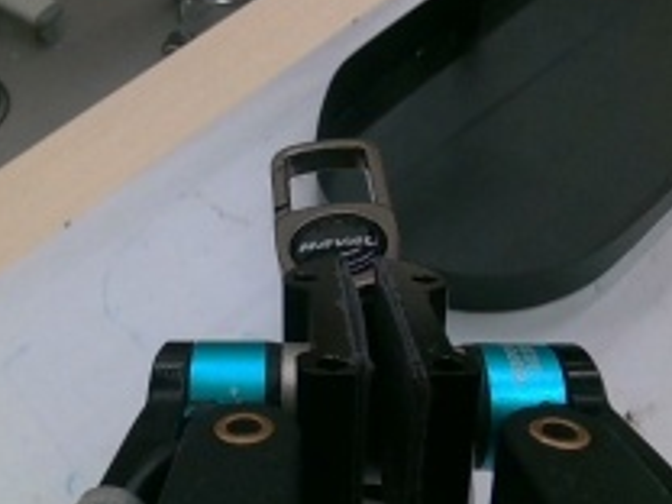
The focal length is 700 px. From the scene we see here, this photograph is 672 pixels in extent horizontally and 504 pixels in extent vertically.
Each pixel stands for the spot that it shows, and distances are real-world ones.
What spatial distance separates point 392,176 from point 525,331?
0.099m

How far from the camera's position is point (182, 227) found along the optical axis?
1.100ft

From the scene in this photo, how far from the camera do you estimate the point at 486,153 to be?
0.343 metres

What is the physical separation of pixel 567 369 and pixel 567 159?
0.271 m

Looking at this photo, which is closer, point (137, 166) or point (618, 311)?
point (618, 311)

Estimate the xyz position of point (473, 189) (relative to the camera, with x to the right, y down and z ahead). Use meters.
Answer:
(0.063, -0.029, 0.332)

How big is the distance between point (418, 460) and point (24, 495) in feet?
0.787

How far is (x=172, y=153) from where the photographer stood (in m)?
0.364

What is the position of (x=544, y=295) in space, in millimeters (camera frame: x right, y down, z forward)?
(84, 18, 289)

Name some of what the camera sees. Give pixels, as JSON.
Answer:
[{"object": "small metal clasp", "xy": [334, 201]}]

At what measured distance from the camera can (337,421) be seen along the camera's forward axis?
0.079 metres

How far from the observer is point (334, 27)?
42.5 cm

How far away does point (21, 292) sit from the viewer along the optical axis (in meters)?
0.322

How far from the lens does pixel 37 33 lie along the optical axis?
142.0 cm

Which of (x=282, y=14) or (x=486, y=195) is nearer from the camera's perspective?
(x=486, y=195)

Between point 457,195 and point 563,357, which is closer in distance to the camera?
point 563,357

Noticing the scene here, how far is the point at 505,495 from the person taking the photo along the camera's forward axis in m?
0.072

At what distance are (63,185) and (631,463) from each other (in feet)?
1.194
